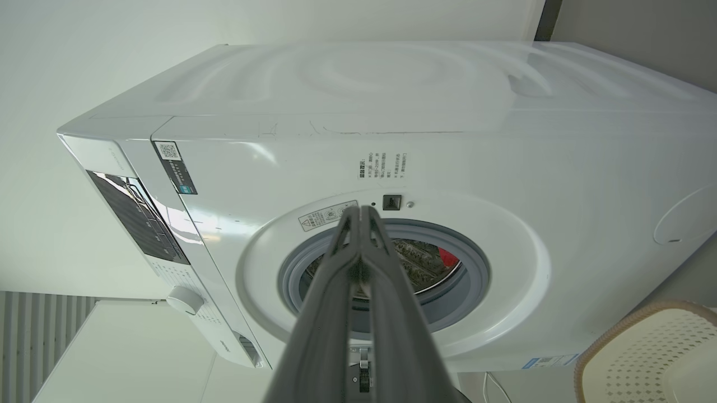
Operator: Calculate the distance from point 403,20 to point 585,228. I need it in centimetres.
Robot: 65.1 centimetres.
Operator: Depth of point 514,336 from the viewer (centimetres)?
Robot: 52.0 centimetres.
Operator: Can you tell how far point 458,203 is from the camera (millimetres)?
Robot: 336 millimetres.
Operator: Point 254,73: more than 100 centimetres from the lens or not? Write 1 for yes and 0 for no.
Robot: 0
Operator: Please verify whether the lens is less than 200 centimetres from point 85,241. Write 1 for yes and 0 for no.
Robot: 1
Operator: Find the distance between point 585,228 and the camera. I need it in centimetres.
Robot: 33.9 centimetres.
